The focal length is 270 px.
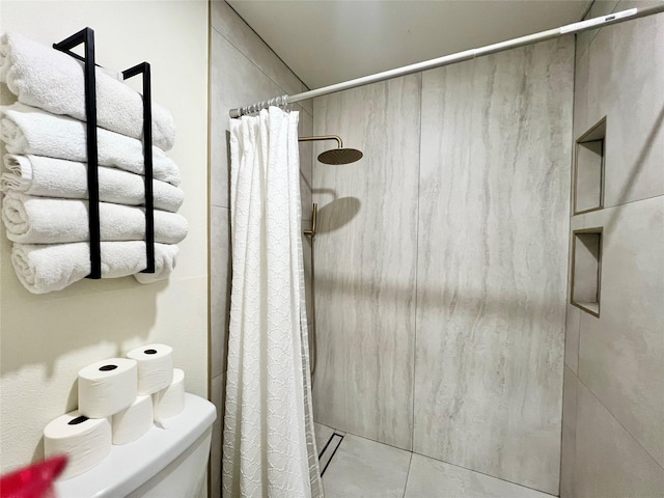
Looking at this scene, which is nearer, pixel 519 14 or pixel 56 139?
pixel 56 139

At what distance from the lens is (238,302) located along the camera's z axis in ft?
3.42

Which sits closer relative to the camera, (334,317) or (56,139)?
(56,139)

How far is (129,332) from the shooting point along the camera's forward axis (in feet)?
2.54

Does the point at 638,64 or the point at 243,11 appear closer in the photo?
the point at 638,64

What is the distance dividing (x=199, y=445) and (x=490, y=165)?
159 cm

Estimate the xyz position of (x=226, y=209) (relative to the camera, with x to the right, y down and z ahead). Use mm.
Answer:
(-425, -161, 1108)

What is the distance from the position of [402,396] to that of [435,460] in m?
0.35

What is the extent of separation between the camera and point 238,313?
1040 millimetres

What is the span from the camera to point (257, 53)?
125cm

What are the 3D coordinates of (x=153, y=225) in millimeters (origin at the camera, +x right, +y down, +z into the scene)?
(-471, -61, 723)

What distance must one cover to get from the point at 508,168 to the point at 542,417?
3.84 ft

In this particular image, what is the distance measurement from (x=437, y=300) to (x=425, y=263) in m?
0.20

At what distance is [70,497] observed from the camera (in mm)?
522

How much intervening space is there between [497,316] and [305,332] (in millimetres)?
944

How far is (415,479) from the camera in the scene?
133 cm

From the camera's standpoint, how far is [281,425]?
3.20 feet

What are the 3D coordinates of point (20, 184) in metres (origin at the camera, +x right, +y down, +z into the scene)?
(-0.59, -0.12, 0.52)

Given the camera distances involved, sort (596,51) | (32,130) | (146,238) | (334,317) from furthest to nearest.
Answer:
(334,317) → (596,51) → (146,238) → (32,130)

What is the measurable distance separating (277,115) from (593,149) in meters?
1.28

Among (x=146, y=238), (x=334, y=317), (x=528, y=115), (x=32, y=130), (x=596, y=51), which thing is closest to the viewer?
(x=32, y=130)

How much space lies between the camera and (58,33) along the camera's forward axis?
63 cm

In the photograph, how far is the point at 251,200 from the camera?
1.03m
